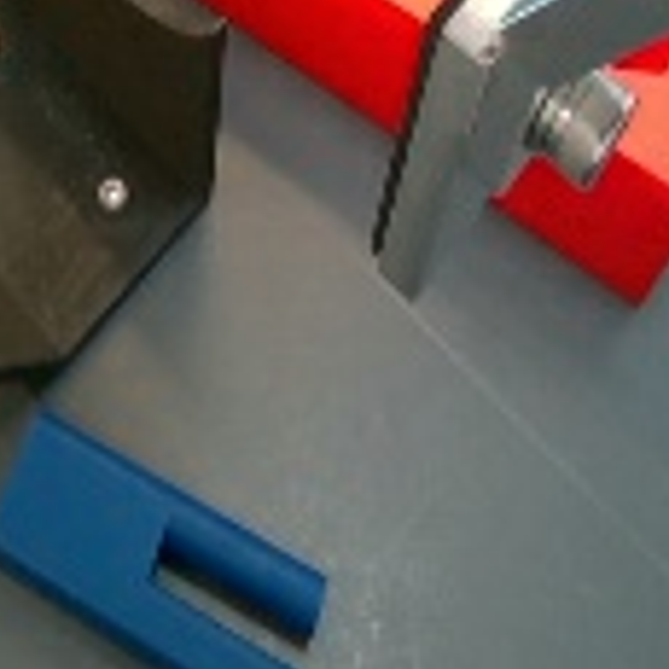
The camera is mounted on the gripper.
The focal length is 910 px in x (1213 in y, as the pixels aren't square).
Given point <95, 578> and the fixture at pixel <14, 148>, return the one farther from the camera. Answer in JSON.
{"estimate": "fixture at pixel <14, 148>"}
Looking at this photo, what's the depth of point <561, 497>, in mm? A rough figure will do. Answer in JSON.
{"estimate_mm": 326}
What depth would a depth sensor at the camera report for point <293, 253>, in mm? A rough figure will do. Answer in JSON.
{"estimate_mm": 341}
How far back from the lens is point <340, 450>, in mm? A rough figure will do. Answer in JSON.
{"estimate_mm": 317}
Range to point <549, 590>, in mm? A rough figure will do. Answer in JSON.
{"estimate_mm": 314}
i need the depth for point <514, 578>
[mm] A rough figure will do. Answer in JSON.
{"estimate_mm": 313}
Would you say point <235, 218> lies more than 270 mm from where the camera is? Answer in JSON.
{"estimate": true}
